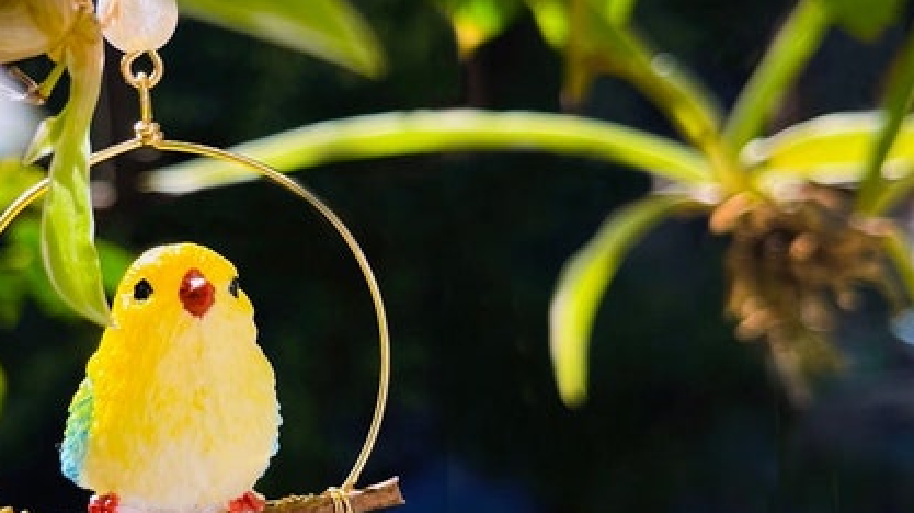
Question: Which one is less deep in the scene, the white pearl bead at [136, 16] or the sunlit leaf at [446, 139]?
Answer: The white pearl bead.

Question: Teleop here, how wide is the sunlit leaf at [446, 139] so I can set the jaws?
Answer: Approx. 1.0 cm.

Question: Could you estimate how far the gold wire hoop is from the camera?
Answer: Approx. 39.5 cm.

